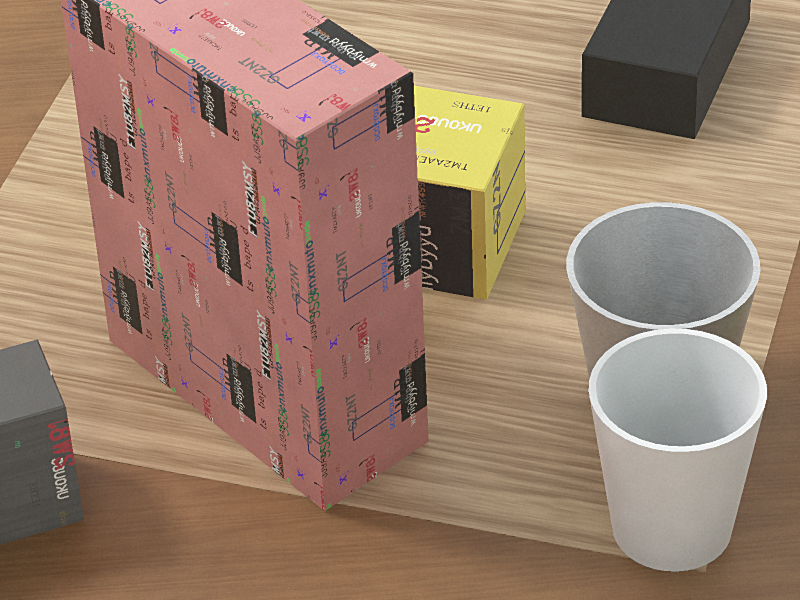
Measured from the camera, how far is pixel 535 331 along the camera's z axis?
132.3 cm

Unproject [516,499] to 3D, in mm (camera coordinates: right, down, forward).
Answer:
(51, 88, 1242)

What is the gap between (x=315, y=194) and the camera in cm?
112.5

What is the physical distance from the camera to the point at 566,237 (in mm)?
1372

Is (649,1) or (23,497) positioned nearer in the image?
(23,497)

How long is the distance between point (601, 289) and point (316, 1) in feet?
1.073

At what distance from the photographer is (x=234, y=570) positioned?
121.7 cm

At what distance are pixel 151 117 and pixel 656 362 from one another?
0.239 meters

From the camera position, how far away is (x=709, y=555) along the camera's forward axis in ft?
3.953

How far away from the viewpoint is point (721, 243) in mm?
1258

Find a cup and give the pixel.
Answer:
(675,407)

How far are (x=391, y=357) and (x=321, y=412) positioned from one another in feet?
0.134

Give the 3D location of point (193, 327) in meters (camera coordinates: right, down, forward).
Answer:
(-0.092, 0.012, 1.251)

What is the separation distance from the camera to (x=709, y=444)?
1145mm

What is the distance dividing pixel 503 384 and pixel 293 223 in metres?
0.199

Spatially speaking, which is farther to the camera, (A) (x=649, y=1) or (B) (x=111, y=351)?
(A) (x=649, y=1)

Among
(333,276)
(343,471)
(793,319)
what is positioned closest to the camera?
(333,276)

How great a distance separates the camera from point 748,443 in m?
1.161
